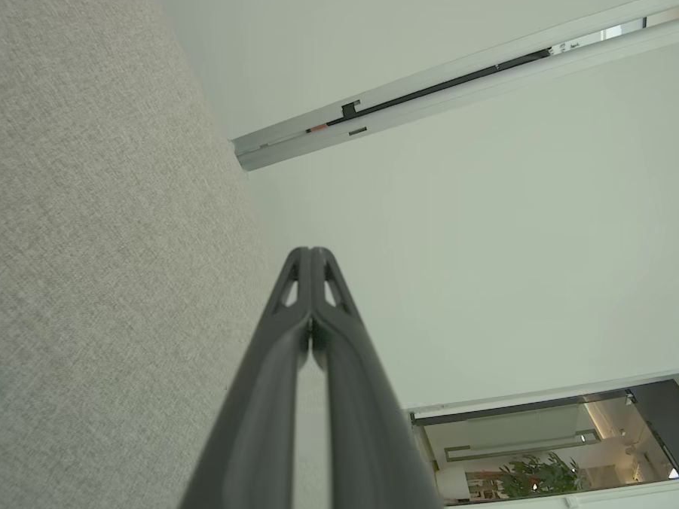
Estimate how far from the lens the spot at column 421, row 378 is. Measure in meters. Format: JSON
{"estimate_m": 1.181}

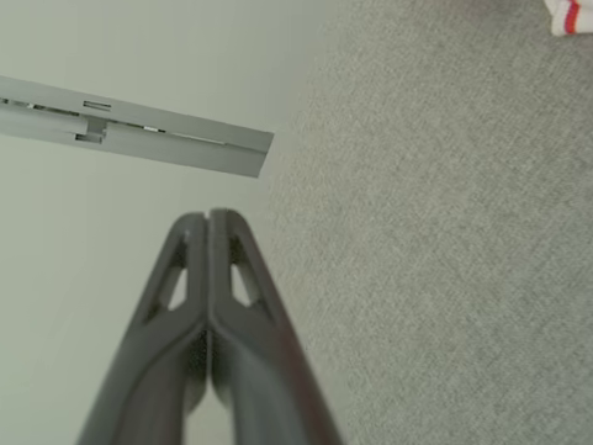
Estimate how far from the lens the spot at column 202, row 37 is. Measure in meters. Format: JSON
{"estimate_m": 0.736}

